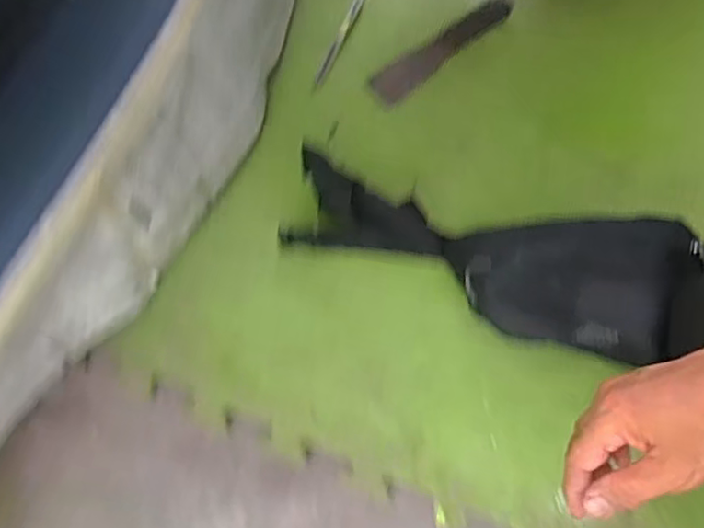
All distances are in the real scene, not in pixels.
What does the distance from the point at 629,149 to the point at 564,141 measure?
0.225ft

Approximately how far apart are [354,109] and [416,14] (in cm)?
13.3

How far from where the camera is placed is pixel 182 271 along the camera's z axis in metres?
0.65

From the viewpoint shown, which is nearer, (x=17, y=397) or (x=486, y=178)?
(x=17, y=397)

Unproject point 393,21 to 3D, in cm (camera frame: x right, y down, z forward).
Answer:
(4.9, -28.5, 73.9)

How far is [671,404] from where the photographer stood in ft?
1.23

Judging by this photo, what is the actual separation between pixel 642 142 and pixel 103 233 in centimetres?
54.7

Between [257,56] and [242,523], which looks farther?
[257,56]

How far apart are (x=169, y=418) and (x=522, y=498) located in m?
0.34

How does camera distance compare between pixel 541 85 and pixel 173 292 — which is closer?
pixel 173 292

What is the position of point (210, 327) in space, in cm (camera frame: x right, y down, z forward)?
(-13.6, 6.1, 61.2)

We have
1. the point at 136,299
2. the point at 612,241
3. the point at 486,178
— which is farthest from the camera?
the point at 486,178

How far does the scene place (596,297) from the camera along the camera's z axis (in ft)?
1.80

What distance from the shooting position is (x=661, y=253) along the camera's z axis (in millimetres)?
546

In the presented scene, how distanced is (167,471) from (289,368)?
15.4 centimetres

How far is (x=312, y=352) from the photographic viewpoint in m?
0.60

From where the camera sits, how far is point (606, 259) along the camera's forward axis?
55.0 centimetres

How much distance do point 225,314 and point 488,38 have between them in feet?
1.40

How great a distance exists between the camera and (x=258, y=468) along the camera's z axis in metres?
0.60

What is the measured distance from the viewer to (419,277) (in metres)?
0.62

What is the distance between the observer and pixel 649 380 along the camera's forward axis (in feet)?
1.29

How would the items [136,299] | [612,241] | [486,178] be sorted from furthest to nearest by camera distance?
[486,178] → [136,299] → [612,241]

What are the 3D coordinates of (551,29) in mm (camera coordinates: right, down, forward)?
(226, -264, 703)
